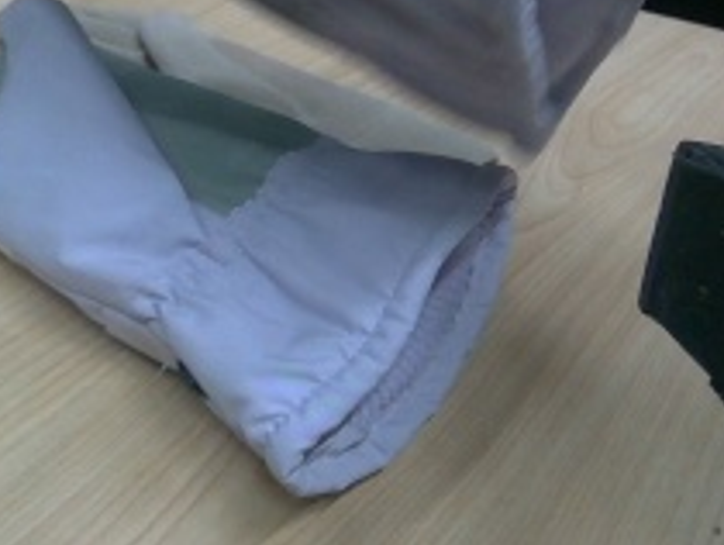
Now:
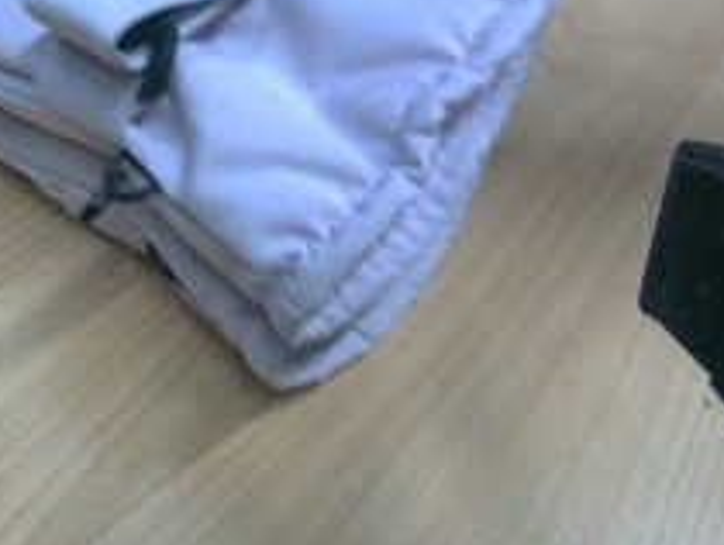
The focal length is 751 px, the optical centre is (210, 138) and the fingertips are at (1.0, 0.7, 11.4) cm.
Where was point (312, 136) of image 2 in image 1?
[315, 284]
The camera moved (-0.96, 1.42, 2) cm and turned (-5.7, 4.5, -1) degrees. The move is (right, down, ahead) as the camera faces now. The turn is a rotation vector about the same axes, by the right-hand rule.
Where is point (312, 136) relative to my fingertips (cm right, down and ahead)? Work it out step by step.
Same point in image 1: (315, 284)
Lens distortion: small
With the camera's turn undone = (315, 284) rotated by (5.7, -4.5, 1) degrees = (252, 208)
Parallax in y = 208 - 136 = 72 px
Pixels from centre = 208 - 138 = 70 px
Depth = (focal length * move down - pixels from centre * move ahead) / parallax = (751 * 1.42 - 70 * 2) / 72 = (1066.42 - 140) / 72 = 926.42 / 72 = 12.9 cm
Right of the camera = (x - centre x) * depth / focal length = (312 - 210) * 12.9 / 751 = 1.8 cm
Down from the camera = (y - centre y) * depth / focal length = (136 - 138) * 12.9 / 751 = 0.0 cm
From the fingertips = (right, down, depth) - fingertips = (1.8, 0.0, 12.9) - (1.0, 0.7, 11.4) = (0.8, -0.7, 1.5) cm
Between the fingers? no
